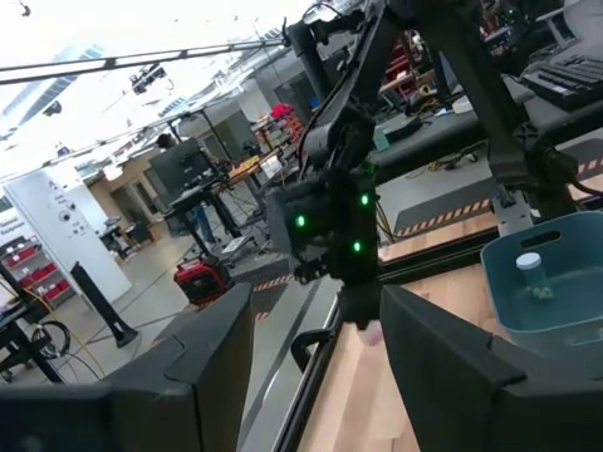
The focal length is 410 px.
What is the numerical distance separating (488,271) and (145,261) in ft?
18.708

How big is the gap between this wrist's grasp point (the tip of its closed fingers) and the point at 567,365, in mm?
399

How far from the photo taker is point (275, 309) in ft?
10.168

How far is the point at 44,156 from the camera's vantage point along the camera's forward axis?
16.200ft

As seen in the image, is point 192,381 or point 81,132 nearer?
point 192,381

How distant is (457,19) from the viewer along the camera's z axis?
1.674 ft

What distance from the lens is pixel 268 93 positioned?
219.70 inches

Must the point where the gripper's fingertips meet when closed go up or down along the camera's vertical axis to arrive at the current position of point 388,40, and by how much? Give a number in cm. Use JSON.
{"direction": "up", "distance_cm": 23.9}

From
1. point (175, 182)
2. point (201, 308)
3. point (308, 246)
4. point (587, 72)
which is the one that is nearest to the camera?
point (308, 246)

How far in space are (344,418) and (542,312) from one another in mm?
283

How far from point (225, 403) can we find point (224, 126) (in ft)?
18.977

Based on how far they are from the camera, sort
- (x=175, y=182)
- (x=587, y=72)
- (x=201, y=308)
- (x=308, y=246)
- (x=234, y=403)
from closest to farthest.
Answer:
(x=234, y=403) < (x=308, y=246) < (x=587, y=72) < (x=201, y=308) < (x=175, y=182)

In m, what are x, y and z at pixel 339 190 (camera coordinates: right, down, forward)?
(0.042, -0.040, 0.457)

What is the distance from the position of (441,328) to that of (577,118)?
108.0 centimetres

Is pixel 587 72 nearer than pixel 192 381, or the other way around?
pixel 192 381

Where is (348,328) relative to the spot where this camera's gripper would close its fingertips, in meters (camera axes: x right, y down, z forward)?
(0.076, 0.159, 0.604)

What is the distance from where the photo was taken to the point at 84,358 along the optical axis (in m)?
3.840

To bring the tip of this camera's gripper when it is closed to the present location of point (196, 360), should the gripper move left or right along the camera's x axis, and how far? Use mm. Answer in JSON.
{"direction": "left", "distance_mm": 22}

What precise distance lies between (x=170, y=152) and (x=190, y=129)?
1.229 meters

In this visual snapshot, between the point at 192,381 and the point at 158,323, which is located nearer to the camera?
the point at 192,381

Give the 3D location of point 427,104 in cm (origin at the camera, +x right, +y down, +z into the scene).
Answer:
(38.4, -37.1, 126.5)

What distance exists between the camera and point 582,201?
0.662 m

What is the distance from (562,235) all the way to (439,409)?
0.562 metres

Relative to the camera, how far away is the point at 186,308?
3965 mm

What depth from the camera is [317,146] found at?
18.82 inches

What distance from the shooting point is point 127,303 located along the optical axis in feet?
16.736

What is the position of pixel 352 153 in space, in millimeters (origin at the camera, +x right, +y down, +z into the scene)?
(55, -80, 453)
